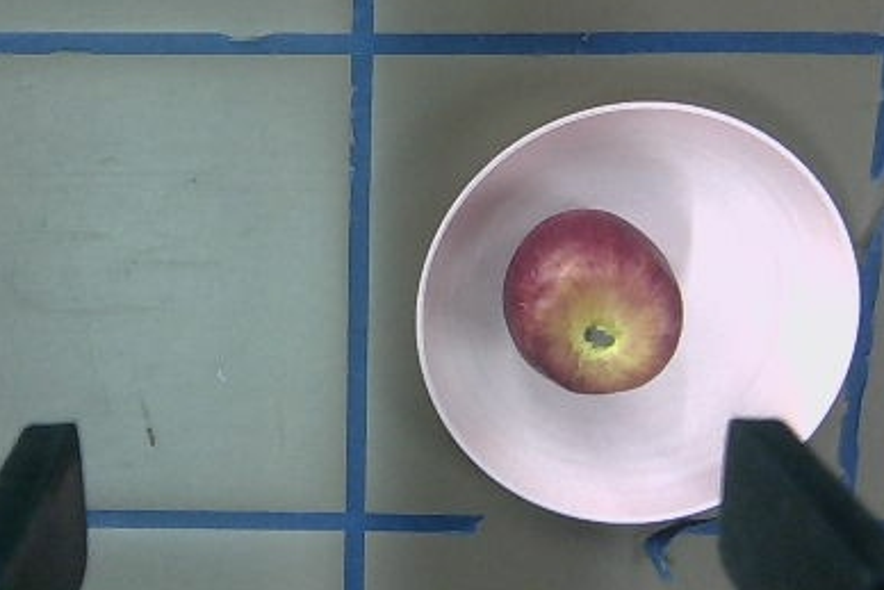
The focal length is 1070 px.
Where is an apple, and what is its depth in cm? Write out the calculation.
Pixel: (591, 292)
Endpoints: (593, 210), (593, 392)
Span in pixels = 392 − 210 = 182 px
Actual span ≈ 7.6 cm
Depth = focal length × actual span ÷ span in pixels = 1070 × 7.6 ÷ 182 = 44.7 cm
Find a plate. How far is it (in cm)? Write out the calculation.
Pixel: (748, 226)
Endpoints: (456, 441), (813, 176)
Span in pixels = √((813 − 456)² + (441 − 176)²) = 445 px
Actual span ≈ 19.7 cm
Depth = focal length × actual span ÷ span in pixels = 1070 × 19.7 ÷ 445 = 47.4 cm
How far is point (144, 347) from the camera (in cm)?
51.8
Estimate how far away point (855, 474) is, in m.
0.520
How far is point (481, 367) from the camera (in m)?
0.503
